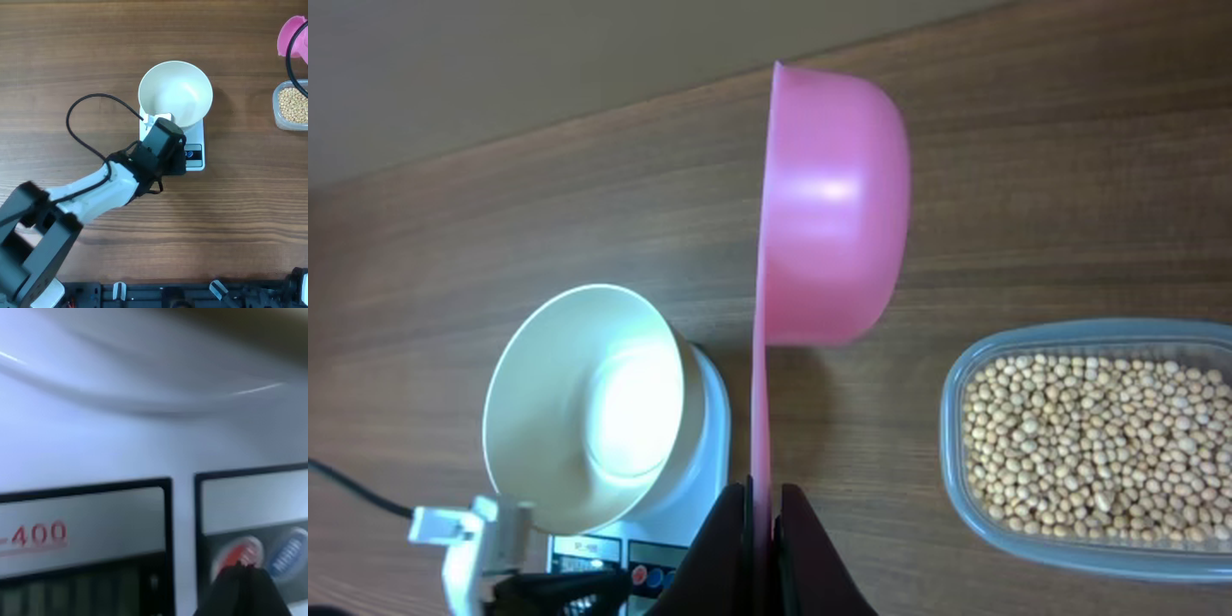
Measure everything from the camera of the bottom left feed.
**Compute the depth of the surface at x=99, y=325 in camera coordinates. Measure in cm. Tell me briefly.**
The surface at x=99, y=325 lies at roughly 9.8 centimetres from the camera.

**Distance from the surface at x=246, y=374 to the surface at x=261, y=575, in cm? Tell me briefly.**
Going straight from the surface at x=261, y=575 to the surface at x=246, y=374 covers 4.8 centimetres.

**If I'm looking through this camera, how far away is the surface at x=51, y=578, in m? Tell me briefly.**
Along the camera's viewing axis, the surface at x=51, y=578 is 0.098 metres out.

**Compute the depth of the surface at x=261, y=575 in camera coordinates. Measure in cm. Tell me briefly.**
From the lens, the surface at x=261, y=575 is about 8.6 centimetres away.

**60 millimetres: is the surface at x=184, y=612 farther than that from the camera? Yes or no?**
yes

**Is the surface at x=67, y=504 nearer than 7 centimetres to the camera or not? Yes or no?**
no

